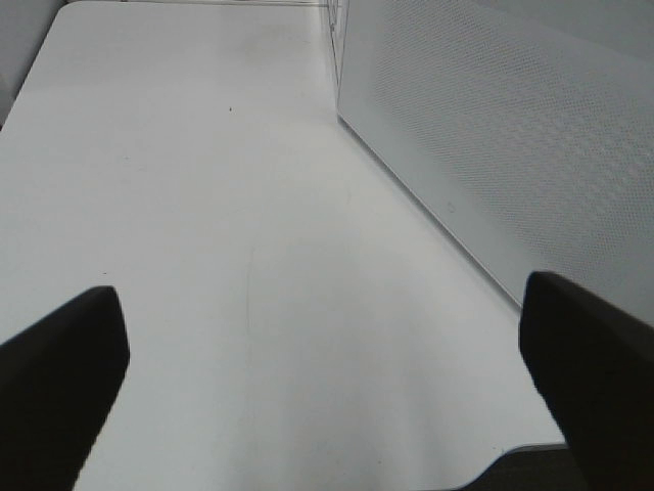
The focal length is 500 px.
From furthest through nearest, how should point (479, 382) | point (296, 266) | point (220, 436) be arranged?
point (296, 266), point (479, 382), point (220, 436)

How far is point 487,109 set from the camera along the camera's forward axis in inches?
13.24

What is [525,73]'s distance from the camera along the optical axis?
11.73 inches

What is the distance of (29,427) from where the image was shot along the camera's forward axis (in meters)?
0.085

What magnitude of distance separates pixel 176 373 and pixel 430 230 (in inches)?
9.21

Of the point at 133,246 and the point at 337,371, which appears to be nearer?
the point at 337,371

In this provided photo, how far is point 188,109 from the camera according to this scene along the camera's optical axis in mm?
535

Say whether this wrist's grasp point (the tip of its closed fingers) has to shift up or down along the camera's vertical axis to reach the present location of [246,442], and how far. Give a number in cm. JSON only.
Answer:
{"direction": "down", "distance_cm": 10.1}

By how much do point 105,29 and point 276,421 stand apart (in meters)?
0.541

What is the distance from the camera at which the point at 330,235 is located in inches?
16.80

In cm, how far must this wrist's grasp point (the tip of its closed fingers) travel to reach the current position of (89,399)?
5.1

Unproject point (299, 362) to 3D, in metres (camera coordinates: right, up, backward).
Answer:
(-0.017, -0.095, -0.346)

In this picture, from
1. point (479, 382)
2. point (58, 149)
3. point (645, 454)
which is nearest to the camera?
point (645, 454)

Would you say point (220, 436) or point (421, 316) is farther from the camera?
point (421, 316)

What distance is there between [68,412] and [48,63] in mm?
590

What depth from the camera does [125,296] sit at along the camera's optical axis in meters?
0.375

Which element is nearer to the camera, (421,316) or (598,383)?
(598,383)

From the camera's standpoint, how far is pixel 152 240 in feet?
1.352

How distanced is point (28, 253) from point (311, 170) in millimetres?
245

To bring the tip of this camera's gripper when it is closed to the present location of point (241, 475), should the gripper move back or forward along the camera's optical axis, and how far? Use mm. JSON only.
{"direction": "forward", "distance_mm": 175}

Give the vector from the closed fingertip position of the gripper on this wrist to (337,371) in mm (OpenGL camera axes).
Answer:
(9, -69, -222)

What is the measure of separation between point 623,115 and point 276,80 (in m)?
0.400

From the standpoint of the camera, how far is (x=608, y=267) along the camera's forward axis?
0.293 meters

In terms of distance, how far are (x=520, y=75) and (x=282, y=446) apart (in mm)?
264

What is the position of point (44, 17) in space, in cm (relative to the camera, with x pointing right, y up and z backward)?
(-34.6, 25.3, -62.8)

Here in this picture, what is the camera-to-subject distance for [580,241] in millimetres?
304

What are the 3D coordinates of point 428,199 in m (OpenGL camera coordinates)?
(0.091, 0.020, -0.441)
